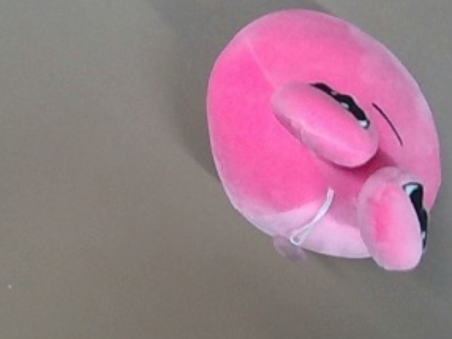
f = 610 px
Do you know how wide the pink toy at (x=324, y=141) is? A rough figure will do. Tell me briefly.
About 16 centimetres across.
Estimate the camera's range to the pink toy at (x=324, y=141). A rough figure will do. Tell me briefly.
It's about 32 centimetres away.
